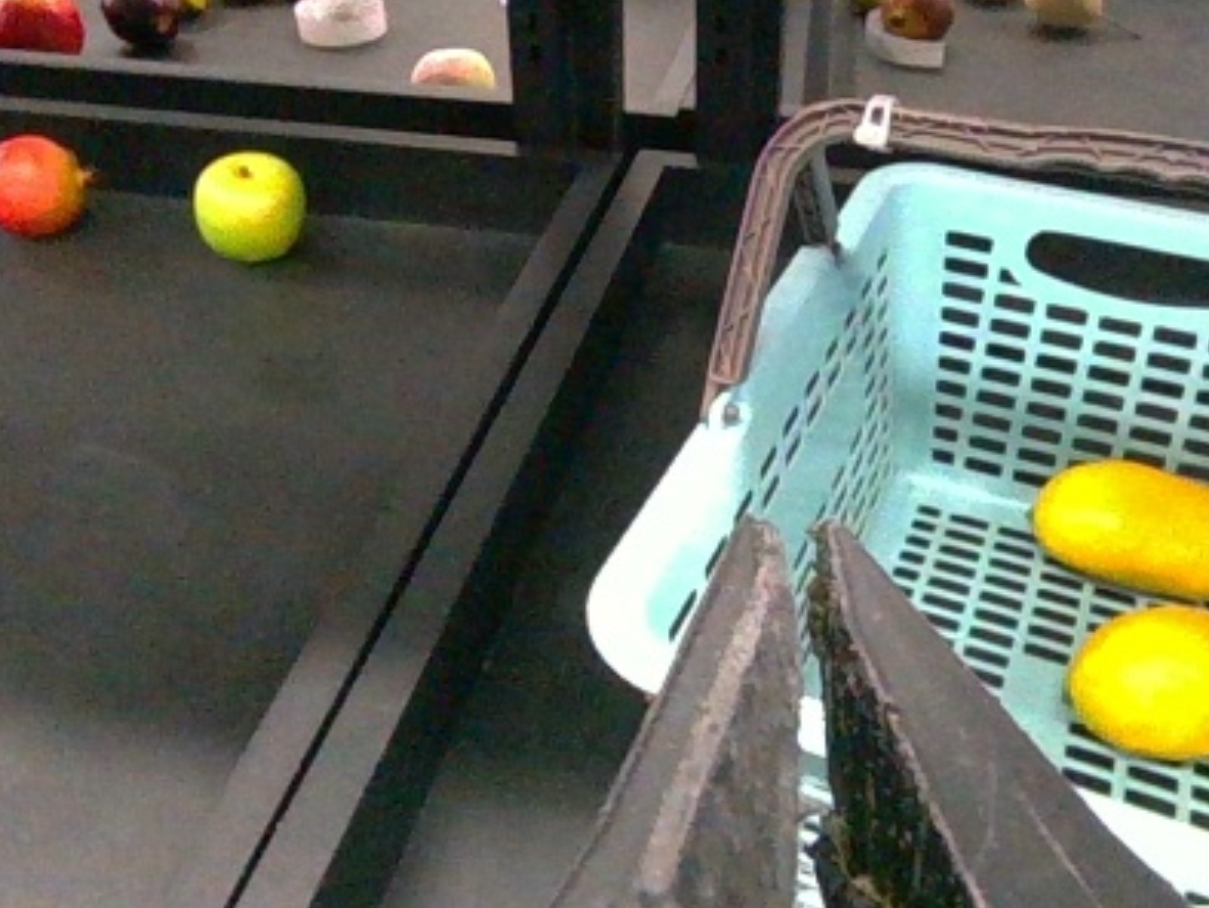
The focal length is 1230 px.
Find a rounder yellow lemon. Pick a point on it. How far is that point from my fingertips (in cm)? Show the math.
Where the fingertips would meet: at (773, 557), depth: about 10.2 cm
Rounder yellow lemon: at (1164, 679), depth: about 54.4 cm
Forward = object depth - fingertip depth = 54.4 - 10.2 = 44.2 cm
Right of the fingertips: about 21.4 cm
Down from the fingertips: about 14.8 cm
Total distance = sqrt(forward^2 + right^2 + down^2) = sqrt(44.2^2 + 21.4^2 + 14.8^2) = 51.3 cm
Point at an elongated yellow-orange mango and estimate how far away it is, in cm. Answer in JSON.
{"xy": [1158, 532], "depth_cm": 61.6}
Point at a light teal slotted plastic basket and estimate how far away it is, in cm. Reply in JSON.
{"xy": [912, 351], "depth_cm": 68.9}
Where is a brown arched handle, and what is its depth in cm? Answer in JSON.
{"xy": [1158, 170], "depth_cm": 40.8}
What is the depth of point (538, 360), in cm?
72.8
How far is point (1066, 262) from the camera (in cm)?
63.9
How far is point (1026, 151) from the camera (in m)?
0.42
